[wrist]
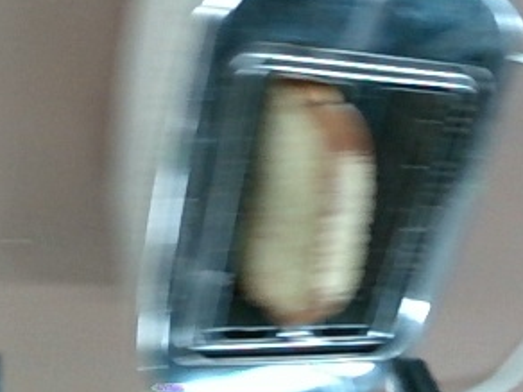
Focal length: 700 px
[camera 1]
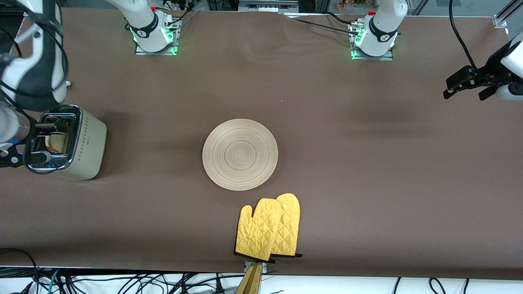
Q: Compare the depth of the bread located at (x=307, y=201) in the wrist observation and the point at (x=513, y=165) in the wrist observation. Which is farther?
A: The point at (x=513, y=165) in the wrist observation.
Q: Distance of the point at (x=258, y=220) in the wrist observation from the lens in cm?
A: About 32.7cm.
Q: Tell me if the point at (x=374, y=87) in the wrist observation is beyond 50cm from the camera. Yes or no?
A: No.
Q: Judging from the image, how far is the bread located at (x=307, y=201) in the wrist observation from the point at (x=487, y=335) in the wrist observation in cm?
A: About 46.2cm.
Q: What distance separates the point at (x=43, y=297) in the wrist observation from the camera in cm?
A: About 52.7cm.
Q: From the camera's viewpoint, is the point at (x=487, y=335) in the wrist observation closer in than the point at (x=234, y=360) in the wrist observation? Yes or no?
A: No.
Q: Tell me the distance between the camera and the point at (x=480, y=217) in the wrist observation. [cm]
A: About 61.7cm.
